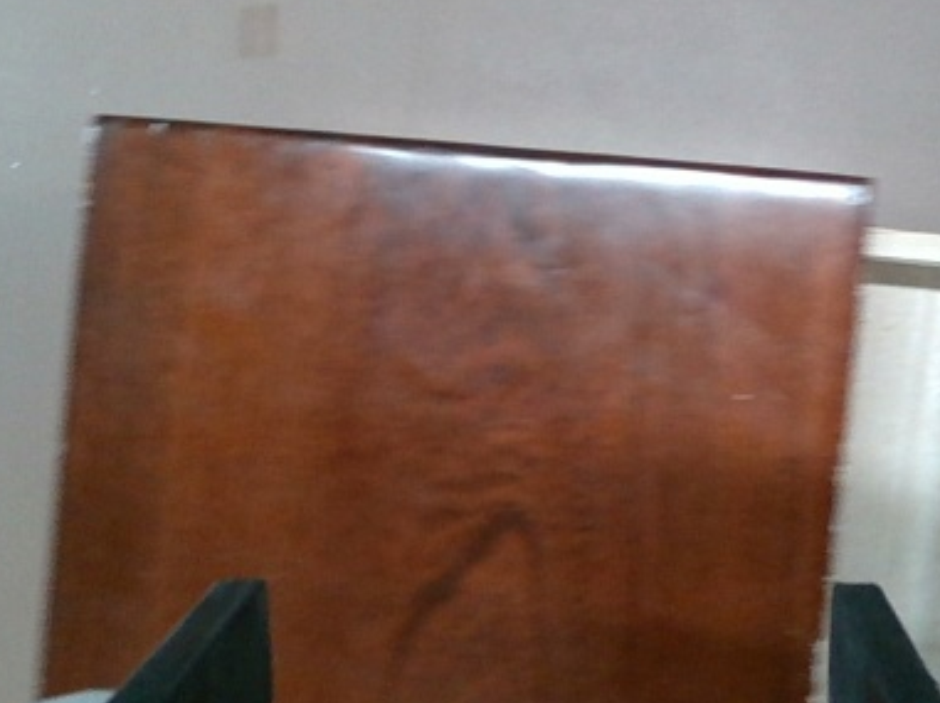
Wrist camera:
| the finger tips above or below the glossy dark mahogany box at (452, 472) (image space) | below |
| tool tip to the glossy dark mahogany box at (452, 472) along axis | 0.139 metres |
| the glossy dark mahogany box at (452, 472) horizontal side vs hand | left |
